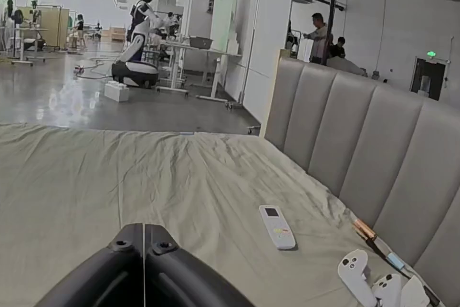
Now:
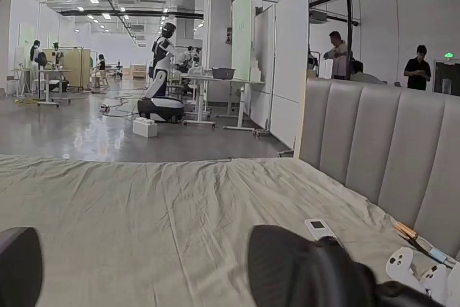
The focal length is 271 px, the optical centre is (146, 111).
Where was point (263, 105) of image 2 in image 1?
[238, 78]
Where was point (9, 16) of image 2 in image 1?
out of view
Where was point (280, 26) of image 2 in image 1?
[262, 2]
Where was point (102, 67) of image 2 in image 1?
[80, 27]
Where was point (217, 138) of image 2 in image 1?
[189, 107]
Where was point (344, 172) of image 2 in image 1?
[308, 158]
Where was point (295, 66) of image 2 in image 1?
[272, 43]
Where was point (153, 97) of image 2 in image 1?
[128, 61]
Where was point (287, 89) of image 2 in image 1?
[263, 64]
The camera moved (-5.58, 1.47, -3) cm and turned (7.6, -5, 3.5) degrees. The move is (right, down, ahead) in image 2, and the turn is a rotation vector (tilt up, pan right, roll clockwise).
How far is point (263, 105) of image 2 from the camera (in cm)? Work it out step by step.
Match in image 1: (238, 78)
Lens distortion: too large to triangulate
Depth by eye ≈ 372.1 cm
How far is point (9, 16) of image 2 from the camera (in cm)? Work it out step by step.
Match in image 1: out of view, so can't triangulate
Depth by eye ≈ 632.8 cm
